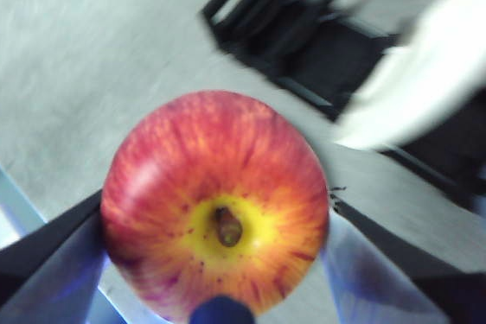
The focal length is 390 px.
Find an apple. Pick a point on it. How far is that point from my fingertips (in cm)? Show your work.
Where the fingertips would meet: pixel (215, 197), depth ~ 13.4 cm
Apple: pixel (214, 207), depth ~ 10.8 cm
Forward = object depth - fingertip depth = 10.8 - 13.4 = -2.6 cm
Right of the fingertips ~ 0.0 cm
Down from the fingertips ~ -0.2 cm
Straight-line distance = sqrt(forward**2 + right**2 + down**2) = sqrt((-2.6)**2 + 0.0**2 + (-0.2)**2) = 2.6 cm
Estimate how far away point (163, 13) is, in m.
0.552
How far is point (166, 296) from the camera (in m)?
0.108
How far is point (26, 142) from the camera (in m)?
0.526
